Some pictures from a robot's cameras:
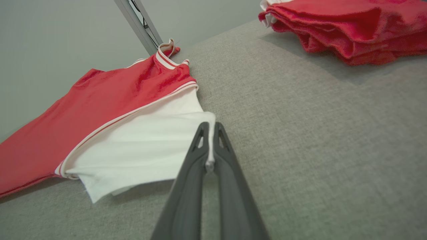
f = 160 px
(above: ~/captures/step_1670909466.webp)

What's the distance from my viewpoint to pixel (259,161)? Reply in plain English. The image puts pixel (259,161) at a depth of 11.6 cm.
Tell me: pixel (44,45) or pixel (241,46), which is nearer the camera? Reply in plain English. Of pixel (44,45) and pixel (241,46), the shallower in depth is pixel (241,46).
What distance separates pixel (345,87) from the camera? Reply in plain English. Looking through the camera, pixel (345,87) is about 13.3 cm away.
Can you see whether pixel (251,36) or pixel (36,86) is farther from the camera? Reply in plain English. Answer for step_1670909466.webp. Of the pair pixel (251,36) and pixel (36,86), the one farther out is pixel (36,86).
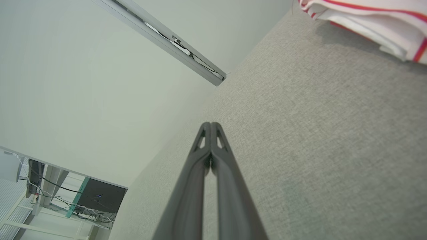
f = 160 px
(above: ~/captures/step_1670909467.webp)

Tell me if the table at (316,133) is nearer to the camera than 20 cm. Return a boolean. true
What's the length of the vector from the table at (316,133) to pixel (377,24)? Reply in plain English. The direct distance between the table at (316,133) and pixel (377,24) works out to 9.5 cm.
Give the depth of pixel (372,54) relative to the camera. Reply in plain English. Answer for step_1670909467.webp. Pixel (372,54) lies at roughly 13.7 cm from the camera.
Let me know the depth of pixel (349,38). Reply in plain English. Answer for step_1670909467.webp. In camera coordinates, pixel (349,38) has a depth of 16.3 cm.
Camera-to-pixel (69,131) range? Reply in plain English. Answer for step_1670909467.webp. The camera is separated from pixel (69,131) by 79.0 cm.
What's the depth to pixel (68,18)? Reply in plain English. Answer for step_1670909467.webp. Pixel (68,18) lies at roughly 53.2 cm from the camera.
